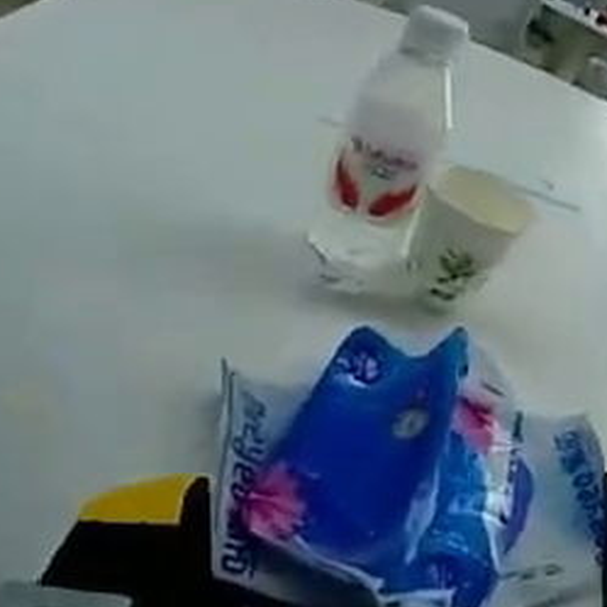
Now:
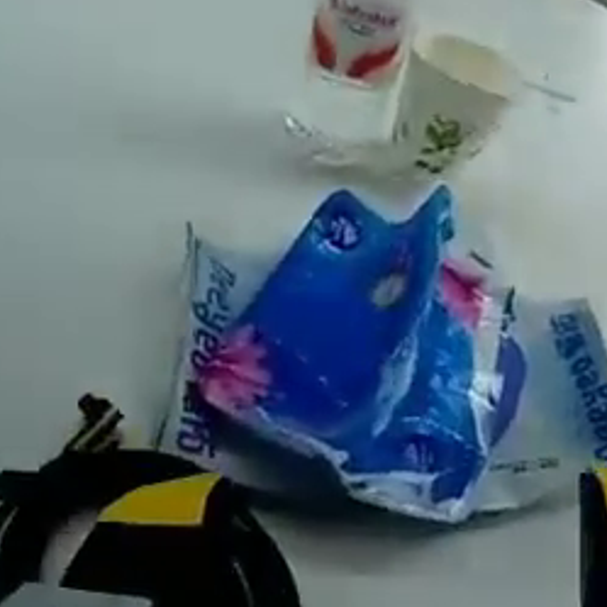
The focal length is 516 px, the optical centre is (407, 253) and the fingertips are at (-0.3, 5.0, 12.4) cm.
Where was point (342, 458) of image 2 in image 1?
[378, 584]
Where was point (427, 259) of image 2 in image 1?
[447, 395]
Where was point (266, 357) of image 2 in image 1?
[300, 488]
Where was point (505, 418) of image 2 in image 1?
[515, 531]
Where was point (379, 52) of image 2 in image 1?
[399, 193]
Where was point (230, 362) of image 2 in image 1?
[269, 494]
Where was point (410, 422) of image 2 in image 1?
[432, 545]
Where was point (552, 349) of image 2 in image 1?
[556, 465]
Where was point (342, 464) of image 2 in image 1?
[379, 589]
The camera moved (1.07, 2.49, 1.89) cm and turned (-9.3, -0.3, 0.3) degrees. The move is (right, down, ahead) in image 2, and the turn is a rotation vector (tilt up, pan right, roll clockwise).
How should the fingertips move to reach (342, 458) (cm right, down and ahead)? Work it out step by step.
In image 1: (378, 584)
Lens distortion: significant, but it mostly cancels in the depth
With the camera's turn undone = (378, 584) rotated by (9.3, 0.3, -0.3) degrees = (384, 476)
Disparity in x = 384 − 342 = 42 px
Pixels from centre = 384 − 407 = -23 px
Depth = (focal length × move right − pixels from centre × move ahead) ÷ disparity = (516 × 1.07 − (-23) × 1.89) ÷ 42 = (552.12 − (-43.47)) ÷ 42 = 595.59 ÷ 42 = 14.2 cm
Right of the camera ≈ -1.9 cm
Down from the camera ≈ 6.0 cm
From the fingertips = (right, down, depth) − fingertips = (-1.9, 6.0, 14.2) − (-0.3, 5.0, 12.4) = (-1.6, 1.0, 1.8) cm
Between the fingers? no
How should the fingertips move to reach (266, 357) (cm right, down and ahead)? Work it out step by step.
In image 1: (300, 488)
Lens distortion: too large to triangulate
Estimated depth ≈ 18.2 cm
Right of the camera ≈ -5.2 cm
Down from the camera ≈ 3.8 cm
From the fingertips = (right, down, depth) − fingertips = (-5.2, 3.8, 18.2) − (-0.3, 5.0, 12.4) = (-4.9, -1.2, 5.8) cm
Between the fingers? no
